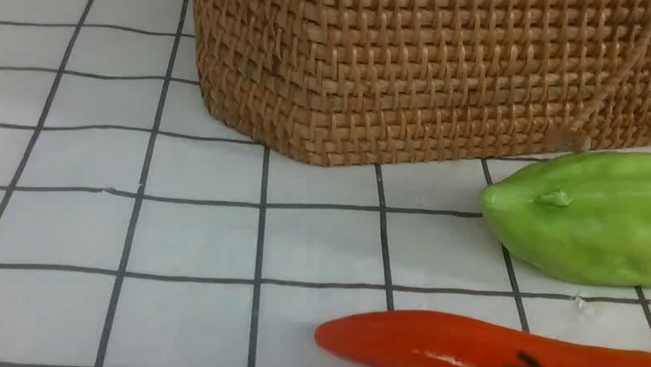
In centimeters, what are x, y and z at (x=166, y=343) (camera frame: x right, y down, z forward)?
(-5.2, 5.2, 23.7)

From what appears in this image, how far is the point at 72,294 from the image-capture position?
249 millimetres

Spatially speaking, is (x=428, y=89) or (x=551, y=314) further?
(x=428, y=89)

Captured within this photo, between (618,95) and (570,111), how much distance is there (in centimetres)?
2.1

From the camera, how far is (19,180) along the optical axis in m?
0.288

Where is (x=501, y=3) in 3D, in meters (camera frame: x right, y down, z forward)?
(0.063, -0.064, 0.272)

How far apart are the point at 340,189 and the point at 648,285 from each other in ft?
0.399

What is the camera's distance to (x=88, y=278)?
255 mm

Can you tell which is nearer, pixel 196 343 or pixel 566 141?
pixel 196 343

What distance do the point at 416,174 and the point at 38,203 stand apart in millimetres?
150

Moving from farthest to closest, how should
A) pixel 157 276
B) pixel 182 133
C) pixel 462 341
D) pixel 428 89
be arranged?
pixel 182 133, pixel 428 89, pixel 157 276, pixel 462 341

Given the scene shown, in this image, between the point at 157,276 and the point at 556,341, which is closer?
the point at 556,341

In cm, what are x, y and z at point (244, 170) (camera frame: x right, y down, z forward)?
(-3.3, -0.5, 30.4)

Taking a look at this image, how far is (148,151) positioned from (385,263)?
4.35 inches

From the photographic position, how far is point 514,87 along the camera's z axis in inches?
11.72

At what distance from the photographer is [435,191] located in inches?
11.94

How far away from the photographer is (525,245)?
0.841 feet

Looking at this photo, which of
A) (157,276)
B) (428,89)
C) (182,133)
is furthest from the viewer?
(182,133)

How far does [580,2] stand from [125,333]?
7.85 inches

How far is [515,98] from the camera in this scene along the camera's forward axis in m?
0.302

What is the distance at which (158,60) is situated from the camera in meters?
0.355

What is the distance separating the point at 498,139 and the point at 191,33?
0.531 ft

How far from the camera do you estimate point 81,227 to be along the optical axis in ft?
0.893
